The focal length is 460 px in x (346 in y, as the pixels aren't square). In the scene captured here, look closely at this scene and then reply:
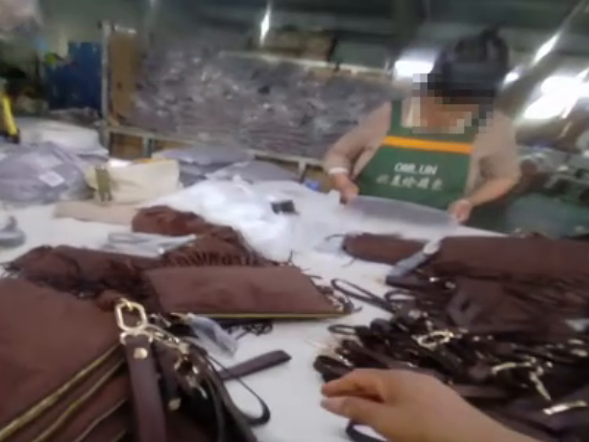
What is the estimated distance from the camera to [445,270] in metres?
0.97

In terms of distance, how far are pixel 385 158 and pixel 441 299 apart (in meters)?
0.92

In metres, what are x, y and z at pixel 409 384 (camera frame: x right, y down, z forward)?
(0.082, 0.150, 0.309)

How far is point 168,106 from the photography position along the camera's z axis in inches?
98.76

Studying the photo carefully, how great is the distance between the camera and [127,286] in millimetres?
670

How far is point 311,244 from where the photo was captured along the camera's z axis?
1.14m

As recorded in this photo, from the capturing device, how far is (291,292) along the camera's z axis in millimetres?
716

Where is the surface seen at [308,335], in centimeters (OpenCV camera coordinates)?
(2.3, 22.6, 67.4)

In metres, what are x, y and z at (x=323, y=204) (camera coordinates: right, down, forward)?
(0.067, -0.044, 1.260)

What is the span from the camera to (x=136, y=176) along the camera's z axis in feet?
4.13

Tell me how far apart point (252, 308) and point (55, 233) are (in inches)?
20.26

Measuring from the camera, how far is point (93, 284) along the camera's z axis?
667 mm

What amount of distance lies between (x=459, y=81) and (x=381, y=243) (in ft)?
2.14

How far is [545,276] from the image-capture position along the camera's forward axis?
98.6 centimetres

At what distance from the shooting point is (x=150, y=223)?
3.166 ft
